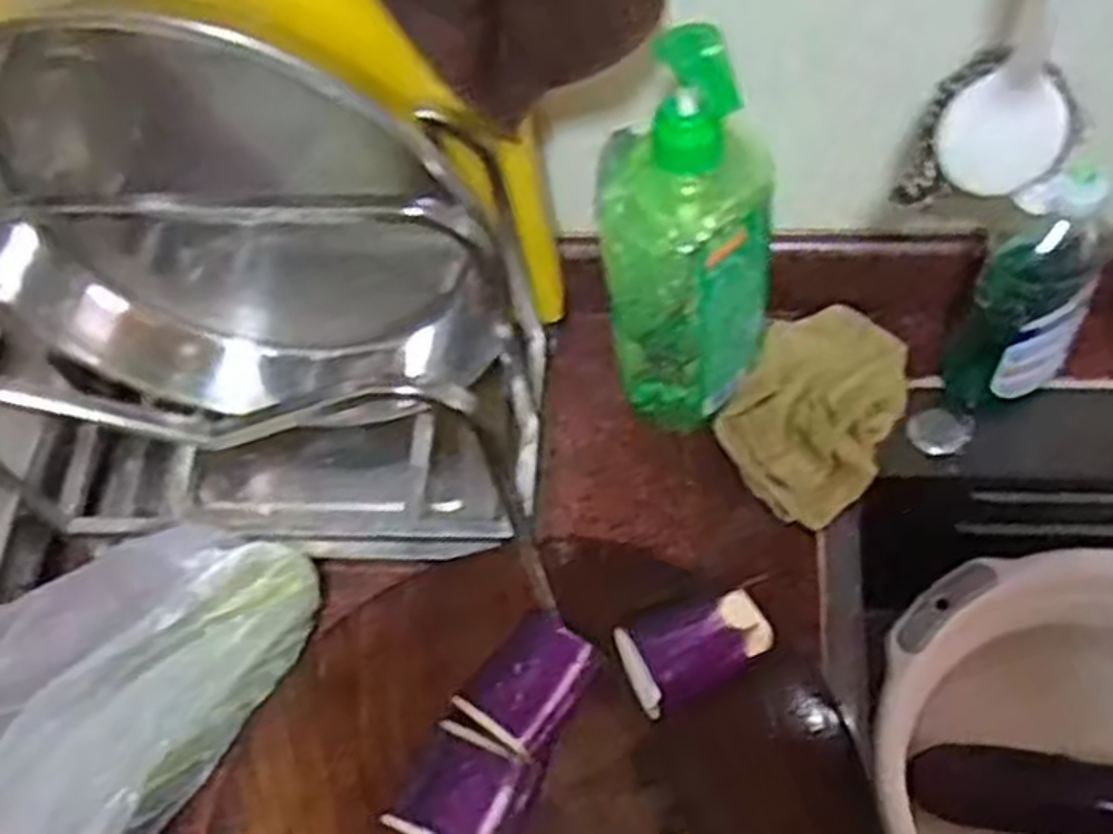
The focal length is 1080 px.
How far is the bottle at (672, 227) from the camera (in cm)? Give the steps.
Edge pixels: (682, 23), (682, 430)
Physical size ≈ 22.1 cm
Size in pixels = 430 − 23 = 407 px
Depth = focal length × physical size / size in pixels = 1080 × 22.1 / 407 = 58.6 cm
